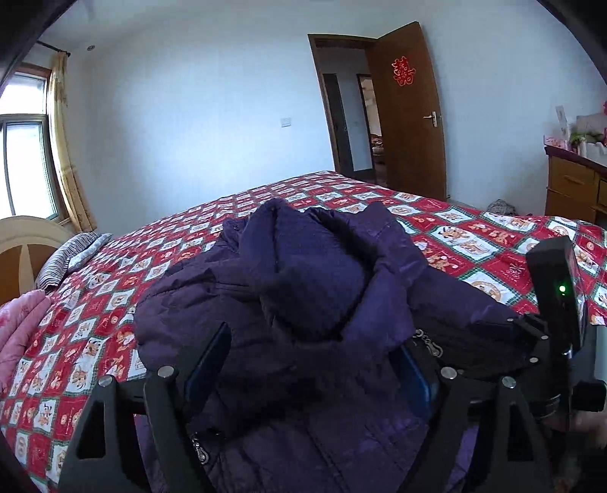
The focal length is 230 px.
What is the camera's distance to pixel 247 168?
80.84 inches

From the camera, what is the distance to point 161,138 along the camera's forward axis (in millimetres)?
1644

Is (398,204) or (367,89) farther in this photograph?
(367,89)

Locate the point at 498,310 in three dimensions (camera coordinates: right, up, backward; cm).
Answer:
(21.3, -5.4, -18.8)

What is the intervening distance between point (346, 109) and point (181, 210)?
3327mm

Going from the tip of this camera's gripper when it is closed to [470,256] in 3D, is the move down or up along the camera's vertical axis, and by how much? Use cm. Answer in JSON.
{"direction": "up", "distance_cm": 4.3}

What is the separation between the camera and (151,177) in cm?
175.0

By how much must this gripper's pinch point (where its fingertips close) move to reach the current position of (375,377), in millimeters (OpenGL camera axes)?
(59, -63, -43)

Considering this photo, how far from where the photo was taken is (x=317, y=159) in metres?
2.24

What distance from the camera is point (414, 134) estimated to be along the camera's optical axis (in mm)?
1964

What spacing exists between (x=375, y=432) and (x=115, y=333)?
0.46m

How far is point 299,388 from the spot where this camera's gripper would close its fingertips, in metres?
0.09

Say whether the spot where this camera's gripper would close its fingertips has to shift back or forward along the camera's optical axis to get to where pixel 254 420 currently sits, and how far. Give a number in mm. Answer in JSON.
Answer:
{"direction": "forward", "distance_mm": 26}

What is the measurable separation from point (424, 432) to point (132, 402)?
17.5cm

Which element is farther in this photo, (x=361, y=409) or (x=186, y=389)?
(x=361, y=409)

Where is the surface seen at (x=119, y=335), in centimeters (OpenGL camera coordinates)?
(-34.5, -13.8, -31.6)

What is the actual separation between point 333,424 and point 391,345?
0.320 ft

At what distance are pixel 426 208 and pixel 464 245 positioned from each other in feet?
0.72

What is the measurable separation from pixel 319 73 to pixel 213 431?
2.69 meters

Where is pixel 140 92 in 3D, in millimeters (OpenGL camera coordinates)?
(-1552, 1587, -1336)

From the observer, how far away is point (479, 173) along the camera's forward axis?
1495mm

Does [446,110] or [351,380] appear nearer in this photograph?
[351,380]

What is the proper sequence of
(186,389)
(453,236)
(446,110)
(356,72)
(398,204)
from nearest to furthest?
(186,389) → (453,236) → (398,204) → (446,110) → (356,72)

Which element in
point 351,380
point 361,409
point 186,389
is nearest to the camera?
point 186,389

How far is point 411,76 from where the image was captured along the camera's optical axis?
1.57 m

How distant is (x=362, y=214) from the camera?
1.246 ft

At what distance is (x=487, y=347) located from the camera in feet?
0.53
